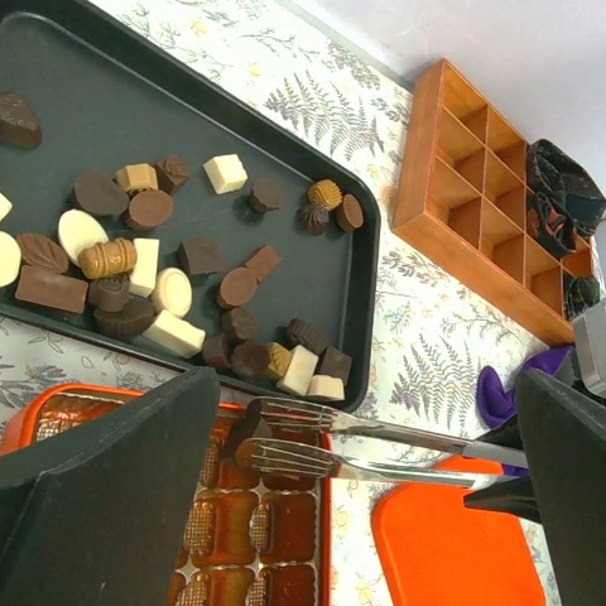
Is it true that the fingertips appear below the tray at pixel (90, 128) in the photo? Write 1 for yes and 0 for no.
1
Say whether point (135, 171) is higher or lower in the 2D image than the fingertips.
higher
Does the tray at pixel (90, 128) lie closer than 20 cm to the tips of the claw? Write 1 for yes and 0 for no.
0
